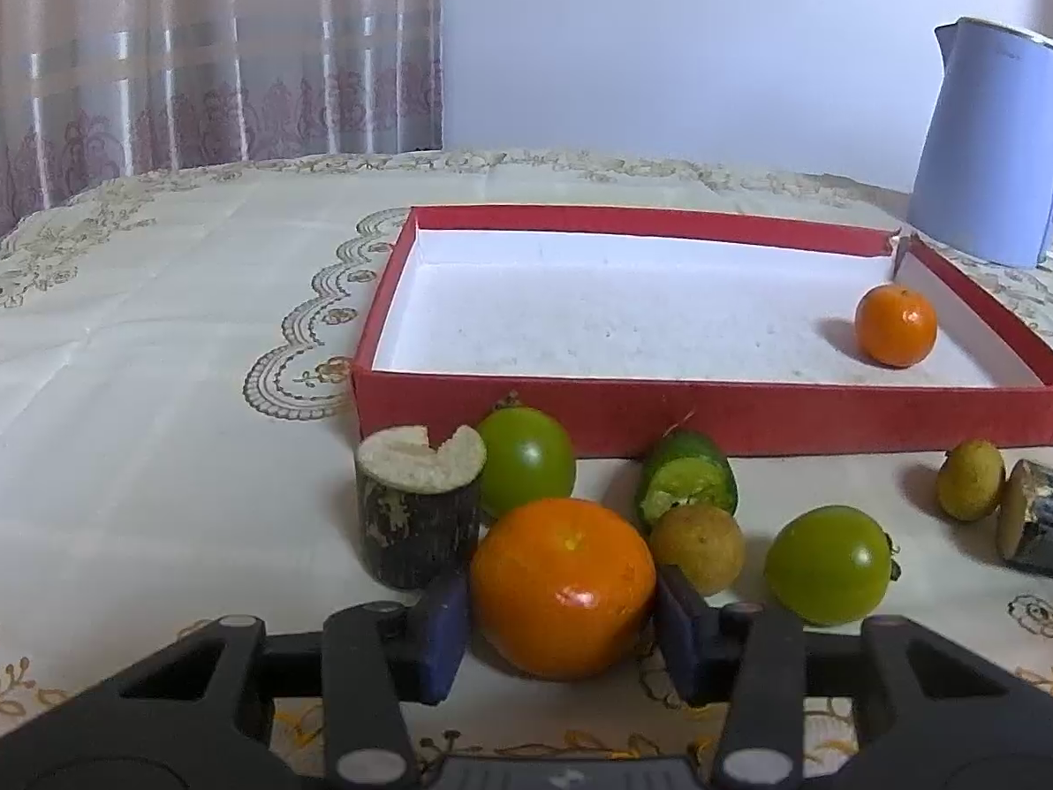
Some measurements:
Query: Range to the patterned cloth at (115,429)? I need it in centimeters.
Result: Roughly 21.6 centimeters.
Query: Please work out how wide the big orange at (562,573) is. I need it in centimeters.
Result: 3.9 centimeters wide.
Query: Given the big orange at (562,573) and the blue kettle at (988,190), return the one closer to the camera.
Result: The big orange is in front.
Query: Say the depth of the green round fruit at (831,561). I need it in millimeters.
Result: About 154 millimeters.
